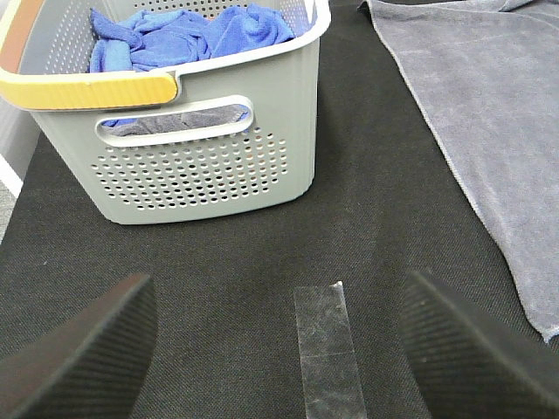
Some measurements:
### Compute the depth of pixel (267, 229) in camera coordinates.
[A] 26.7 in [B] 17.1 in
B

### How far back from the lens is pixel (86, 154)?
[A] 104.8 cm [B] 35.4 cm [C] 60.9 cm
B

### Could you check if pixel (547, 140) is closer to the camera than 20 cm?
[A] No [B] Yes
A

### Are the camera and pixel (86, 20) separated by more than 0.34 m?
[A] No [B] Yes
B

